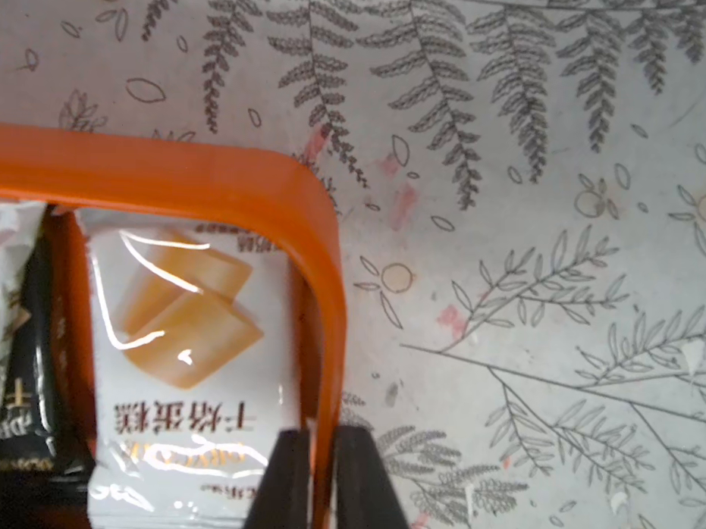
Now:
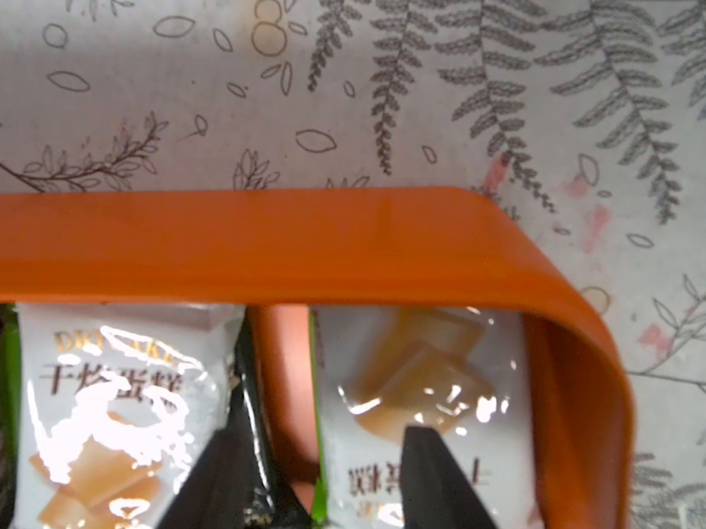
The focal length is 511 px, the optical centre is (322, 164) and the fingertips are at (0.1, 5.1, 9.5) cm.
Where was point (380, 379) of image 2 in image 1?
[150, 313]
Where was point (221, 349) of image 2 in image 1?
[0, 272]
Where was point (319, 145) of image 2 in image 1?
[148, 95]
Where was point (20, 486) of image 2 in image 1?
out of view
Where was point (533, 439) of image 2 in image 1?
[300, 392]
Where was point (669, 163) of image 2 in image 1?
[472, 153]
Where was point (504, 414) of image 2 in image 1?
[270, 359]
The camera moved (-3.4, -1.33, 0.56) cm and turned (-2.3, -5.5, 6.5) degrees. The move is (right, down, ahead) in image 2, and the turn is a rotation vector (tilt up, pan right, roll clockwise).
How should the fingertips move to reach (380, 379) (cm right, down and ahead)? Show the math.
Match in image 1: (150, 313)
Lens distortion: small
With the camera's turn undone = (150, 313) rotated by (2.3, 5.5, -6.5) degrees = (221, 303)
Parallax in x = 221 - 380 = -159 px
Pixels from centre = 221 - 322 = -101 px
Depth = (focal length * move right - pixels from centre * move ahead) / parallax = (511 * (-3.4) - (-101) * 0.56) / (-159) = (-1737.4 - (-56.56)) / (-159) = -1680.84 / (-159) = 10.6 cm
Right of the camera ≈ 1.2 cm
Down from the camera ≈ 4.2 cm
Offset = (right, down, depth) - fingertips = (1.2, 4.2, 10.6) - (0.1, 5.1, 9.5) = (1.1, -0.9, 1.1) cm
Would the fingertips close on that exact spot? maybe
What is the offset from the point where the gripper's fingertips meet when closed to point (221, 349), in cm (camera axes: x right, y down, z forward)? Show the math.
Match in image 1: (0, 272)
Lens distortion: small
With the camera's turn undone = (0, 272) rotated by (2.3, 5.5, -6.5) degrees = (79, 277)
Parallax in x = 79 - 221 = -142 px
Pixels from centre = 79 - 322 = -243 px
Depth = (focal length * move right - pixels from centre * move ahead) / parallax = (511 * (-3.4) - (-243) * 0.56) / (-142) = (-1737.4 - (-136.08)) / (-142) = -1601.32 / (-142) = 11.3 cm
Right of the camera ≈ -2.2 cm
Down from the camera ≈ 3.8 cm
Offset = (right, down, depth) - fingertips = (-2.2, 3.8, 11.3) - (0.1, 5.1, 9.5) = (-2.3, -1.3, 1.8) cm
Would the fingertips close on that exact spot? no
